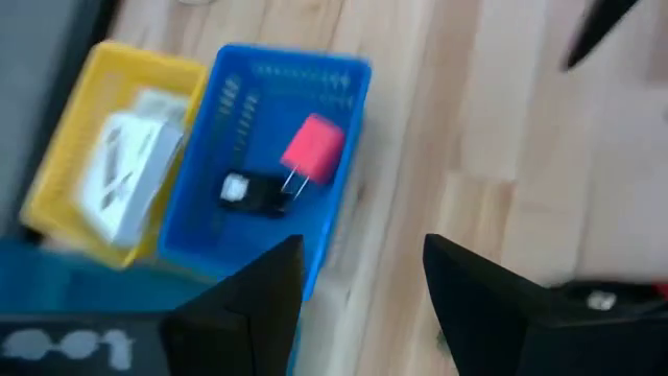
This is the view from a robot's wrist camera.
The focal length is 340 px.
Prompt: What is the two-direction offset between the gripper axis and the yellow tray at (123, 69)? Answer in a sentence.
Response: Move 7.5 in to the left and 2.2 in up.

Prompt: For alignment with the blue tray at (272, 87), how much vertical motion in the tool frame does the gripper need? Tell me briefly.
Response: About 1.6 in up.

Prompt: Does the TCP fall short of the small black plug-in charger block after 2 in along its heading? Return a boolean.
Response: True

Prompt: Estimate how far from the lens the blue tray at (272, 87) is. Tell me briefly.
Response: Estimated at 10.3 in.

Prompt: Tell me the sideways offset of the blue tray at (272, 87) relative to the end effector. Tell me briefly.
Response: 2.4 in to the left.

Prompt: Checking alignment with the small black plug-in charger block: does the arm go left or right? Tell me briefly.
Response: The small black plug-in charger block? left.

